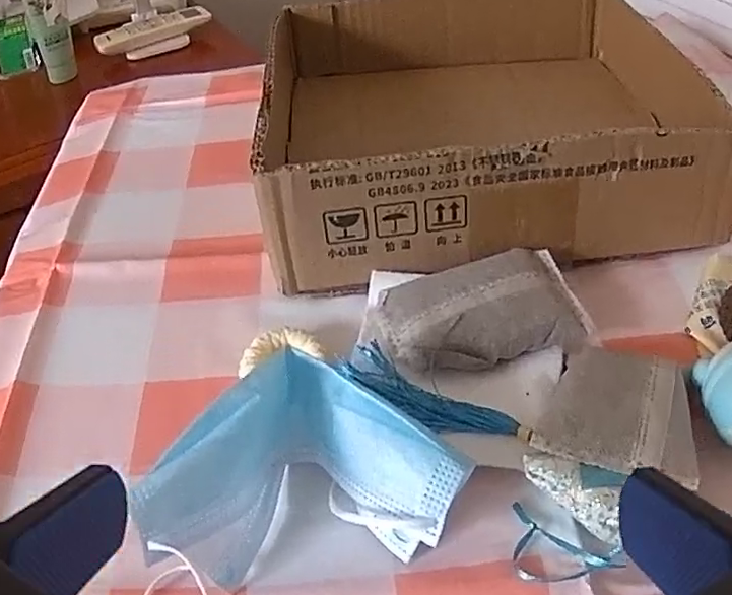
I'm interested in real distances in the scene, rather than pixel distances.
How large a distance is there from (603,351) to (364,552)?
0.456 ft

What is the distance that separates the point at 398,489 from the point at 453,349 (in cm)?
8.6

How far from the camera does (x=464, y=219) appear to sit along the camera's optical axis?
1.214 feet

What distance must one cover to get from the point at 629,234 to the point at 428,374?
138 millimetres

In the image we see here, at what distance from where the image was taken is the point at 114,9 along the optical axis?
88.5 cm

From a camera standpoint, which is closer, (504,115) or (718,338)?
(718,338)

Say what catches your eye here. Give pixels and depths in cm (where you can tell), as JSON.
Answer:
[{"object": "blue tassel", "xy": [424, 400]}, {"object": "blue face masks", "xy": [282, 456], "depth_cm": 29.5}, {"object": "open cardboard box", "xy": [501, 212], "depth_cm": 37.0}, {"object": "checked tablecloth", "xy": [140, 243], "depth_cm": 44.1}]

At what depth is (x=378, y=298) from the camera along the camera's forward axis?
37.8cm

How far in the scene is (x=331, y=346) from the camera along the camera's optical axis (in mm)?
370

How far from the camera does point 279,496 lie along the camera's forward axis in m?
0.304

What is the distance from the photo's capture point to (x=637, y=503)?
12.8 centimetres

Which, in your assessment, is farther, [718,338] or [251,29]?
[251,29]

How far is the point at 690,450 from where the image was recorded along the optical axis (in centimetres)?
27.7

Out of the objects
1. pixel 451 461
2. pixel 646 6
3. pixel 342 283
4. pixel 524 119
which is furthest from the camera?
pixel 646 6

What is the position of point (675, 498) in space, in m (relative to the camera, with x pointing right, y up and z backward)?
(0.052, -0.034, -0.117)

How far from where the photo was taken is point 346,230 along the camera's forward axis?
369mm

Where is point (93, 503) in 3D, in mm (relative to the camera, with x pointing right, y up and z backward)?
(-48, -36, -124)

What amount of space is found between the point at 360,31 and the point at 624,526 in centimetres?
48.9
